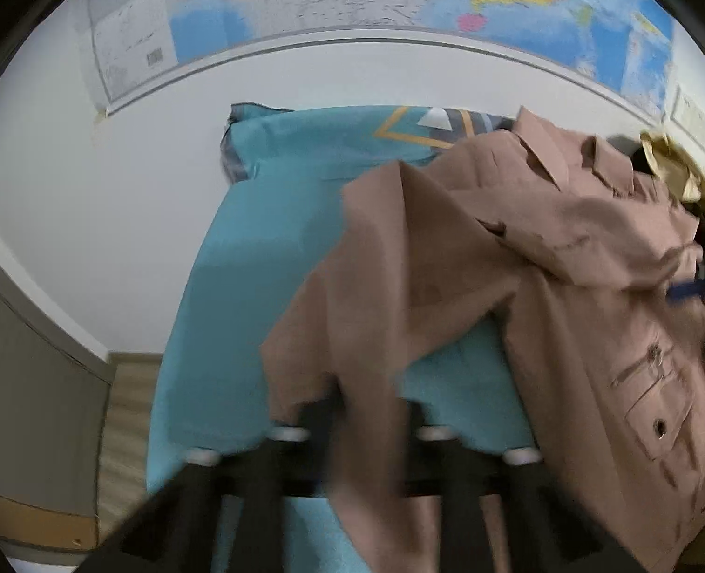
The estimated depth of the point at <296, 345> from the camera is 0.149m.
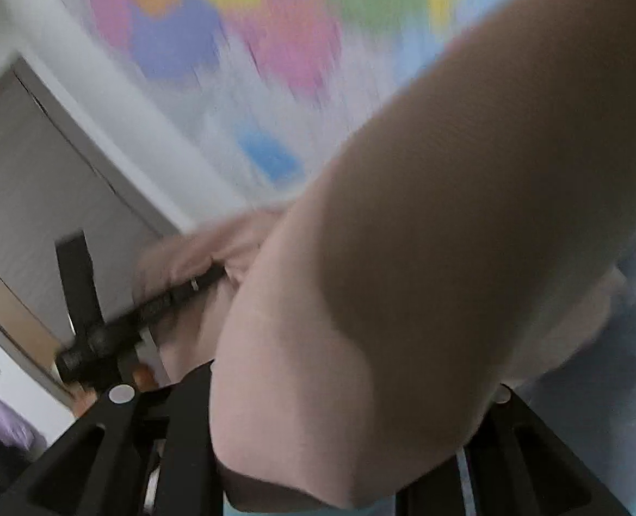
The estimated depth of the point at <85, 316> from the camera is 0.224m.
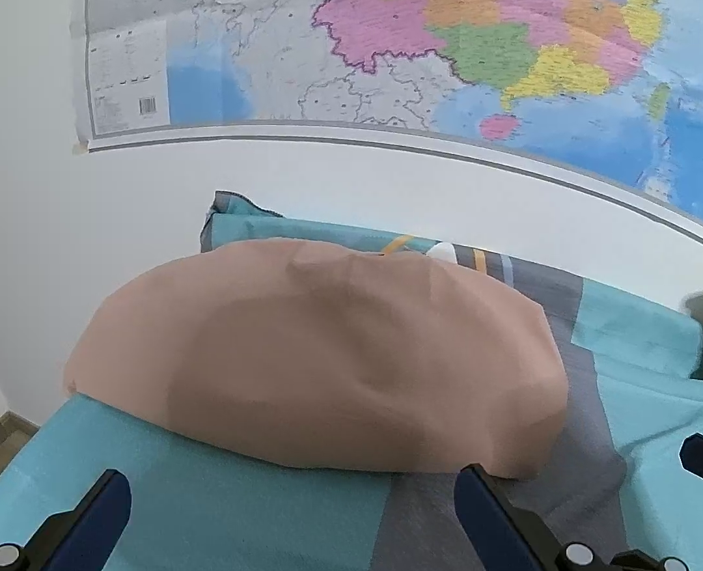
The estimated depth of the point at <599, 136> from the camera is 0.326m.
